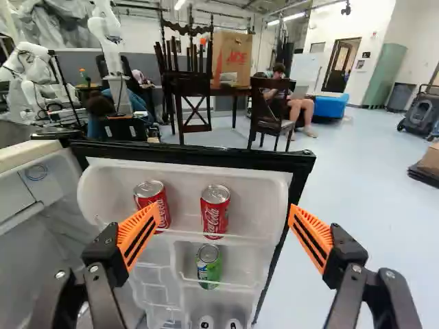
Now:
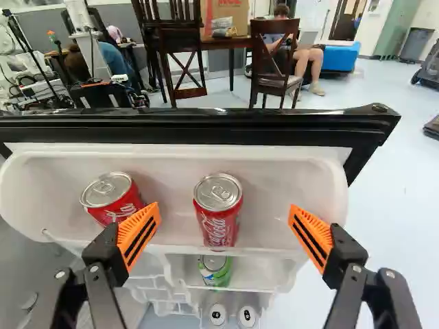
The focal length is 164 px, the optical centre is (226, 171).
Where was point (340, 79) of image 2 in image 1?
[331, 124]
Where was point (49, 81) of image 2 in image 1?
[75, 110]
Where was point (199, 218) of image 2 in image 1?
[203, 210]
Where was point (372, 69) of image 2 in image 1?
[361, 117]
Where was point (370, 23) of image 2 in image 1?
[357, 78]
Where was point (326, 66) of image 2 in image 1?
[318, 113]
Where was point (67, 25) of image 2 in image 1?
[99, 66]
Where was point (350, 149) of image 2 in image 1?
[292, 173]
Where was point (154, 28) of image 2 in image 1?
[173, 77]
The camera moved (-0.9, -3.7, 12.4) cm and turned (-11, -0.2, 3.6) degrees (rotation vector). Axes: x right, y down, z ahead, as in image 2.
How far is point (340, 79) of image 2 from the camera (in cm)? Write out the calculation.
Same point in image 1: (331, 124)
Lens distortion: small
With the camera's turn undone = (331, 124) rotated by (11, 0.2, -3.6) degrees = (336, 80)
Shift in x = 336 - 340 = -4 px, too small to triangulate
Estimated depth ≈ 326.7 cm
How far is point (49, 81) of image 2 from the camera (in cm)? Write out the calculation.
Same point in image 1: (75, 110)
Lens distortion: too large to triangulate
Estimated depth ≈ 156.7 cm
